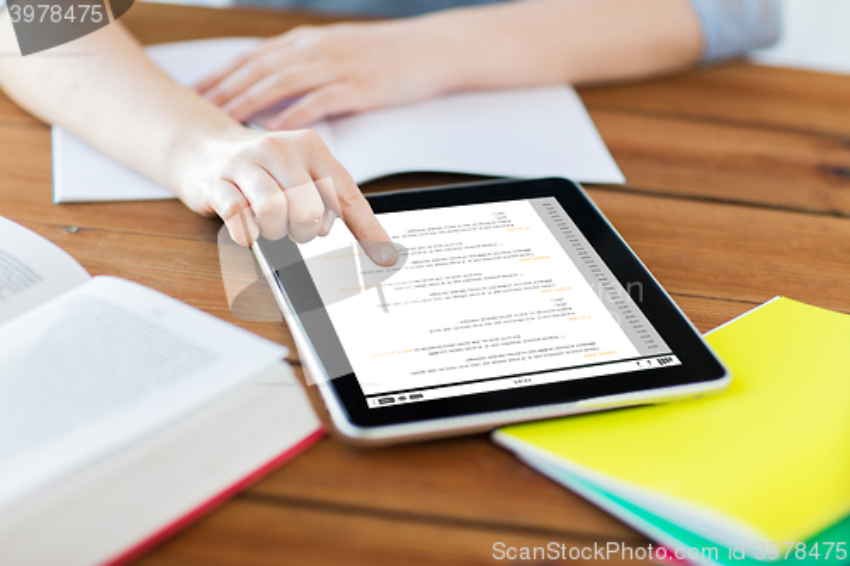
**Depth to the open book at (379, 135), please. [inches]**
28.8 inches

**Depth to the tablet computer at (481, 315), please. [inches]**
21.4 inches

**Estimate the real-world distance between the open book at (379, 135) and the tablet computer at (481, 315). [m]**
0.229 metres

